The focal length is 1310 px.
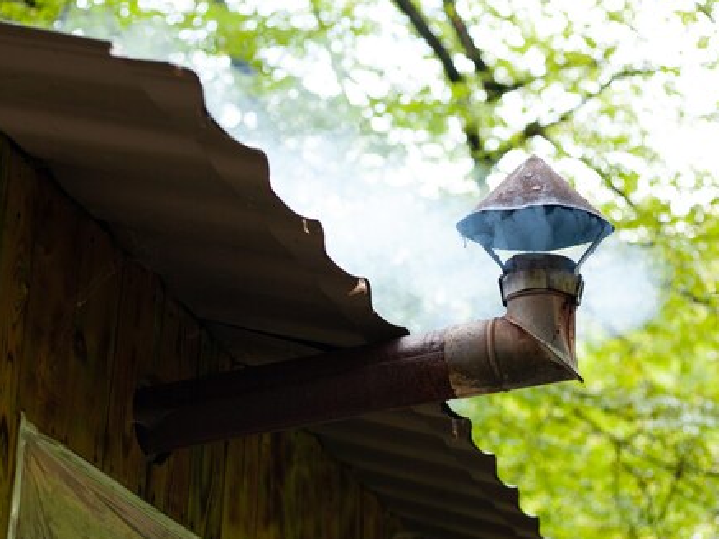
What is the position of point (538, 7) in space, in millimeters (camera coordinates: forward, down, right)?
(13183, -2634, 1800)

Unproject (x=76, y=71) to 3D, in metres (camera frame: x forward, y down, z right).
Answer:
(3.38, -0.51, -0.73)

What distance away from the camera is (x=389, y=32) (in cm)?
1426

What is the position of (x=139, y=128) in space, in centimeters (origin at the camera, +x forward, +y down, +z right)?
(360, -39, -61)

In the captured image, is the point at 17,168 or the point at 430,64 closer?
the point at 17,168

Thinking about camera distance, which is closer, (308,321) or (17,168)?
(17,168)

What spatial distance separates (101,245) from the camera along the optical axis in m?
4.36

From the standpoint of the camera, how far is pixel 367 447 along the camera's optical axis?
228 inches

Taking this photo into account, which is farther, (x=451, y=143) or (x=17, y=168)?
(x=451, y=143)

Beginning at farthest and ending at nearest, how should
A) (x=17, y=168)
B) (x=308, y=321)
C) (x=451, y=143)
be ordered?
(x=451, y=143)
(x=308, y=321)
(x=17, y=168)

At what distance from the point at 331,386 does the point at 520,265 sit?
73cm

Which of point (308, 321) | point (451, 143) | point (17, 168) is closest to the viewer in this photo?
point (17, 168)

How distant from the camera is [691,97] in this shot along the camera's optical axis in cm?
1235

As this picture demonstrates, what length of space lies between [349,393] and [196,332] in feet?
3.42

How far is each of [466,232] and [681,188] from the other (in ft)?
27.3

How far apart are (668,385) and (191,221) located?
13.2m

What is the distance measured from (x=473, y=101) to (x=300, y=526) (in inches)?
332

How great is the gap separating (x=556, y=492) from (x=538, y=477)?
1.49ft

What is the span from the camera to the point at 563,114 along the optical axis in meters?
13.2

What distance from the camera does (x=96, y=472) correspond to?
13.4ft

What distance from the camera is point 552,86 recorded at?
13.3 meters

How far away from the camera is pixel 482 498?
229 inches

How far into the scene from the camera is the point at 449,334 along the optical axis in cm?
407
